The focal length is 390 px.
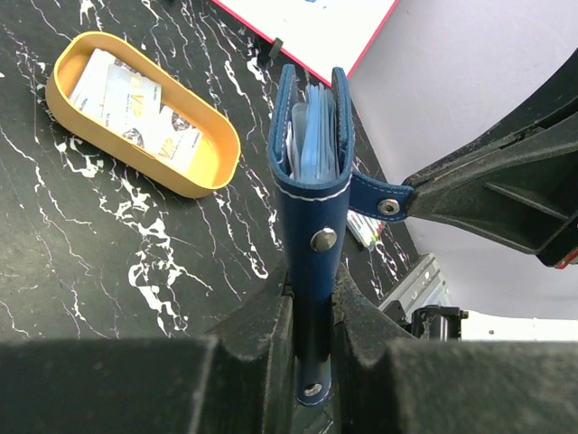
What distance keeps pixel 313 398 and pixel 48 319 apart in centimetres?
27.5

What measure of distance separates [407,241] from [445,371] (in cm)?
76.8

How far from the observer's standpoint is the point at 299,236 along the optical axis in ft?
0.31

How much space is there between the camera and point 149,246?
40.3cm

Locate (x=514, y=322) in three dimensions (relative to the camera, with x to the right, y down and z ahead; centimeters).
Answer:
(28.1, 13.1, 46.3)

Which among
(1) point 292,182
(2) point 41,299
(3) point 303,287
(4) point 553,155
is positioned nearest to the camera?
(1) point 292,182

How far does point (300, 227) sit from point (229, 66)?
1.700 feet

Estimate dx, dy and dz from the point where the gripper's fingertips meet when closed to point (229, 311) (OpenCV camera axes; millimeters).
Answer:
(-75, 87, 295)

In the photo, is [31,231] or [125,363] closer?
[125,363]

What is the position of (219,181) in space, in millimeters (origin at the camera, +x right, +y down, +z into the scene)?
(-77, -40, 450)

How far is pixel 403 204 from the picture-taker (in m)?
0.17

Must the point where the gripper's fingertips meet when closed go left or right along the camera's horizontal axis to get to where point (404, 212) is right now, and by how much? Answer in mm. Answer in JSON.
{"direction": "right", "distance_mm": 41}

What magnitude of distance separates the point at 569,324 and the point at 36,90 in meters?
0.62

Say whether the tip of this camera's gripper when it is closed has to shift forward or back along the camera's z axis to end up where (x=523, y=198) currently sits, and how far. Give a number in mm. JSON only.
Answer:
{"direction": "forward", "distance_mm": 20}

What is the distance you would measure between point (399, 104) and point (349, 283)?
2.298ft

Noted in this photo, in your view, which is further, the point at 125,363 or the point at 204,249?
the point at 204,249

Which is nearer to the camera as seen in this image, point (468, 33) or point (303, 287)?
point (303, 287)

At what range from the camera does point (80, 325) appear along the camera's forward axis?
1.123 ft

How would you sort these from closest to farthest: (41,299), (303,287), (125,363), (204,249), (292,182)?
(125,363) < (292,182) < (303,287) < (41,299) < (204,249)

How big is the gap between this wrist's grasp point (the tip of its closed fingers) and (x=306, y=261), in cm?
5.0

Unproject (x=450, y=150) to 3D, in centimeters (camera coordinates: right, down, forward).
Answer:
(30.2, -12.4, 71.0)

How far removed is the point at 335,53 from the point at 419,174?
54.2 cm

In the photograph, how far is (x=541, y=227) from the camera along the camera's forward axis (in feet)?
0.60

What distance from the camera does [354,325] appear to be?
3.28 inches

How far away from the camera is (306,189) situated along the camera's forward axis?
0.08m

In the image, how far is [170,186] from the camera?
422mm

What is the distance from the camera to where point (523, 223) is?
0.606ft
